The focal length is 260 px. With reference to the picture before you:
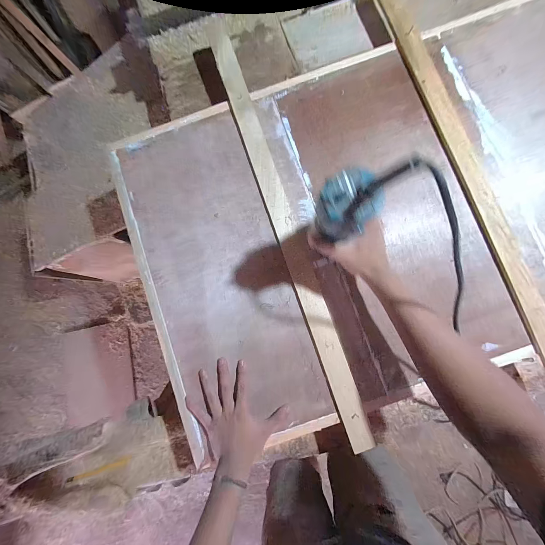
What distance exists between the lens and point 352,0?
23.41 inches

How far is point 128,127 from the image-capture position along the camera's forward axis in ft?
2.514

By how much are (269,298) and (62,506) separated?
597mm

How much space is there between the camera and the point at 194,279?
49.9 centimetres

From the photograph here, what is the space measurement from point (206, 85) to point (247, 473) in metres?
0.797

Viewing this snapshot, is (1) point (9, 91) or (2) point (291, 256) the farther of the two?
(1) point (9, 91)

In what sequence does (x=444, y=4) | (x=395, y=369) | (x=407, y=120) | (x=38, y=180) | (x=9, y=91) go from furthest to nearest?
(x=9, y=91) > (x=38, y=180) > (x=444, y=4) > (x=407, y=120) > (x=395, y=369)

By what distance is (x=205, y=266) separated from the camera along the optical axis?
500 mm

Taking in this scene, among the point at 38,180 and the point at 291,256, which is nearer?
the point at 291,256

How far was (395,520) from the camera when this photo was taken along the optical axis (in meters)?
0.455

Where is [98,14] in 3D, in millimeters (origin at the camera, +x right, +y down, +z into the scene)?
(-1010, -1498, 1485)

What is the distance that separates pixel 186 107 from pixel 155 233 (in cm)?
32.7

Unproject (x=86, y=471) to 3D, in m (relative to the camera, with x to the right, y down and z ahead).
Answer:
(-0.402, 0.429, 0.550)

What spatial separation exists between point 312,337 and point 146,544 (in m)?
1.492

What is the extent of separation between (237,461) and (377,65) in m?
0.781

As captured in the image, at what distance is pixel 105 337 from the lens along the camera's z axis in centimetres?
130.9

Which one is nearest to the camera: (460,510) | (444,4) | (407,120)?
(407,120)

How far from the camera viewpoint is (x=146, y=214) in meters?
0.513

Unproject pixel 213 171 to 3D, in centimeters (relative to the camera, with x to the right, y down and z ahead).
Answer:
(-12.1, -20.7, 52.5)

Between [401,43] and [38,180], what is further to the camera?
[38,180]

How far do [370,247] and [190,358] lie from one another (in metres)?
0.374

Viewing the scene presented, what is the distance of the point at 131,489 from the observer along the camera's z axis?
550 millimetres

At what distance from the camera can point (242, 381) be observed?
18.34 inches
